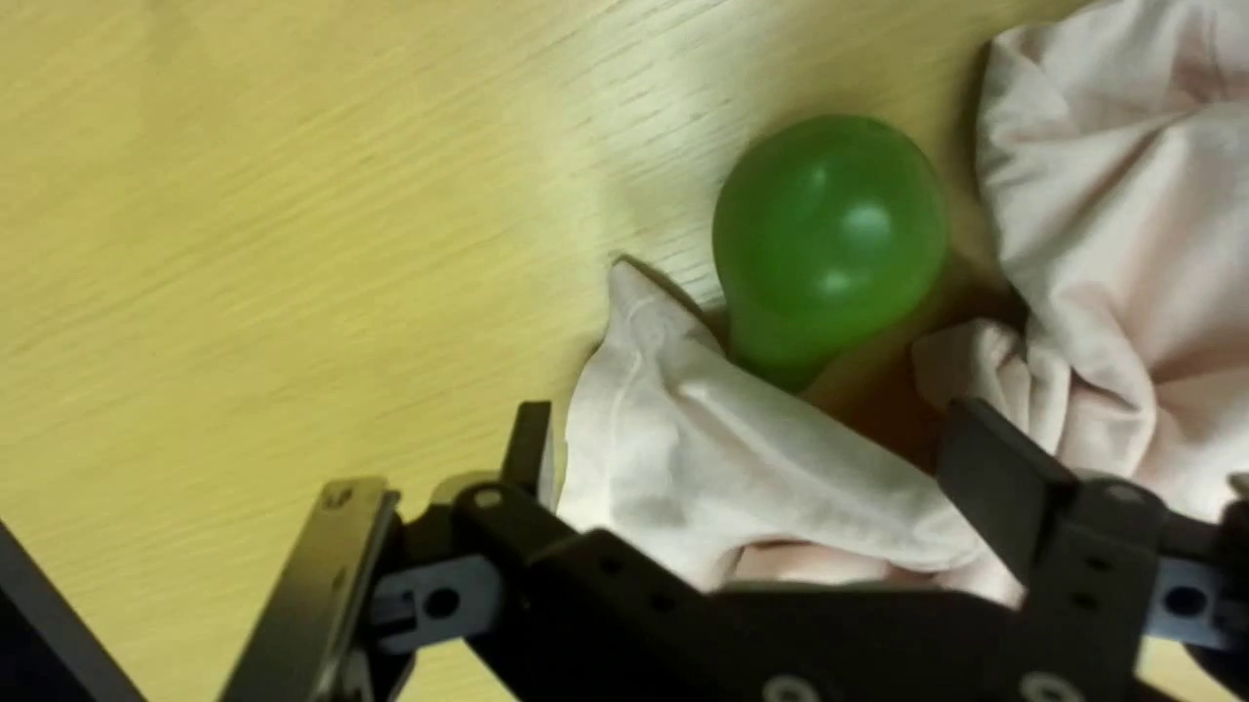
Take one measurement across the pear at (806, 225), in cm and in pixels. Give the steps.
Real size ≈ 6.5 cm
Opposite edges: (751, 147), (882, 331)
Size in pixels = √((882 − 751)² + (331 − 147)²) = 226 px
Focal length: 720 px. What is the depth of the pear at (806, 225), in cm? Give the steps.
Distance = focal length × real size / size in pixels = 720 × 6.5 / 226 = 20.7 cm
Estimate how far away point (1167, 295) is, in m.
0.202
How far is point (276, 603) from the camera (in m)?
0.090
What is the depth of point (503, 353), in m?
0.288
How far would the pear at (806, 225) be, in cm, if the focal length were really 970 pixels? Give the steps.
Distance = focal length × real size / size in pixels = 970 × 6.5 / 226 = 27.9 cm
